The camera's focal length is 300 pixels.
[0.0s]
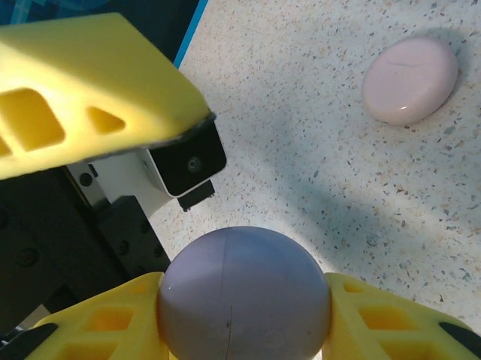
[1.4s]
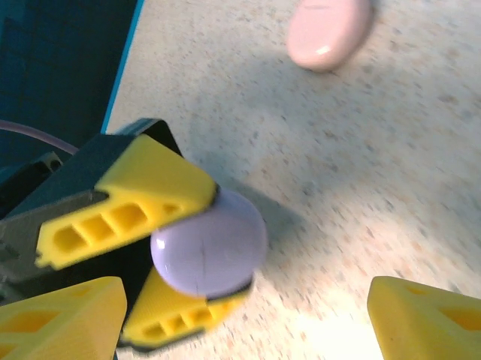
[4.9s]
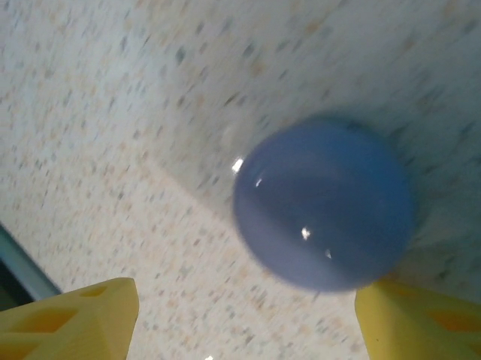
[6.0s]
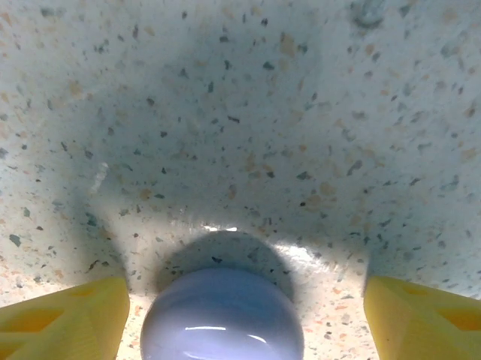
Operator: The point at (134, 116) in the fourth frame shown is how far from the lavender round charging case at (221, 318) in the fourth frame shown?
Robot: around 2.3 inches
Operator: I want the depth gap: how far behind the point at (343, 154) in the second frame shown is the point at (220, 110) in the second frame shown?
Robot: around 3.8 inches
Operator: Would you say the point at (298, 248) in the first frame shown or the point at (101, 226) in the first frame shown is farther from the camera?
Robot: the point at (101, 226) in the first frame shown
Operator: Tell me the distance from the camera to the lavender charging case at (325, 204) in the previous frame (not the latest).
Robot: around 3.1 inches
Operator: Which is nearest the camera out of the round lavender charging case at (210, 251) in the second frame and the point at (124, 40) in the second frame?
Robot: the round lavender charging case at (210, 251) in the second frame
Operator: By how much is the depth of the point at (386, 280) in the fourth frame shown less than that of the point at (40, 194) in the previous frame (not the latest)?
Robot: 3.8 inches
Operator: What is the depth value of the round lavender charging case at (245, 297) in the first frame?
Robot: around 2.7 inches
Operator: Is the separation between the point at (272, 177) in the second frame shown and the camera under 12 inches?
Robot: yep
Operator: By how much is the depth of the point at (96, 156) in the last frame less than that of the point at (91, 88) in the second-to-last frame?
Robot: 2.0 inches
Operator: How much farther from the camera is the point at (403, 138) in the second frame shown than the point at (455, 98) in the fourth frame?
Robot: 2.5 inches
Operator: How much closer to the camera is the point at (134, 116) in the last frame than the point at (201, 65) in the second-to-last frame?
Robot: 1.0 inches
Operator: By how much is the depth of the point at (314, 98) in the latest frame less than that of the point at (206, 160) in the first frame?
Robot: 3.5 inches
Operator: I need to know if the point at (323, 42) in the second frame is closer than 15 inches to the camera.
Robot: yep
